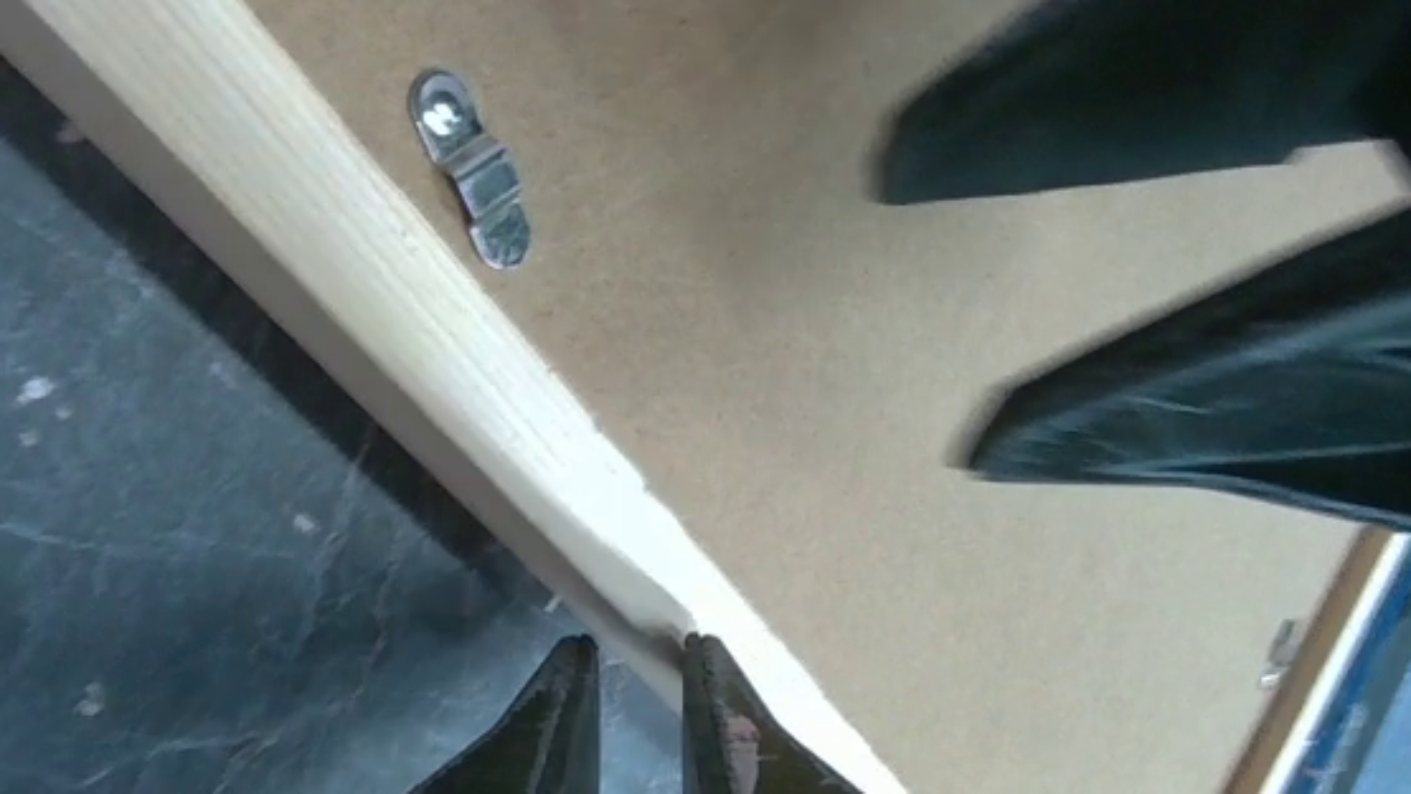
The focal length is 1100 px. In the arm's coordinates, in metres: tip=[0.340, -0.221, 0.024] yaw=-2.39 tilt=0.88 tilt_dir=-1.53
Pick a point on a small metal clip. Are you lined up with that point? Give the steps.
Small metal clip: pixel (470, 156)
Spot straight below the gripper: (571, 627)
Offset right in the picture ≈ -0.021 m
Offset up in the picture ≈ 0.064 m
Picture right, in the arm's axes = (cos(yaw), sin(yaw)) = (cos(-2.39), sin(-2.39)) = (-0.731, -0.683)
Picture up, in the arm's axes = (-sin(yaw), cos(yaw)) = (0.683, -0.731)
Move = offset right · picture right + offset up · picture up = -0.021 · (-0.731, -0.683) + 0.064 · (0.683, -0.731) = (0.059, -0.032) m
Target = tip + move = (0.340, -0.221) + (0.059, -0.032) = (0.399, -0.253) m
Distance to move = √(0.059² + (-0.032)²) = 0.067 m
Lined up (within 0.02 m)? 0.067 ≥ 0.02, so no
